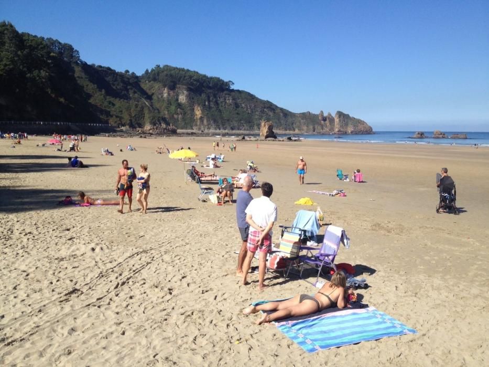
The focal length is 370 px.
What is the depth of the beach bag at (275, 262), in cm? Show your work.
Endpoints: (266, 263), (286, 263)
Physical span ≈ 31.4 cm
Span in pixels = 286 − 266 = 20 px
Distance = focal length × physical span / span in pixels = 370 × 31.4 / 20 = 580.9 cm
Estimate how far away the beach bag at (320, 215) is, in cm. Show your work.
Endpoints: (317, 206), (322, 221)
Physical span ≈ 38.2 cm
Span in pixels = √((322 − 317)² + (221 − 206)²) = 16 px
Distance = focal length × physical span / span in pixels = 370 × 38.2 / 16 = 883.4 cm
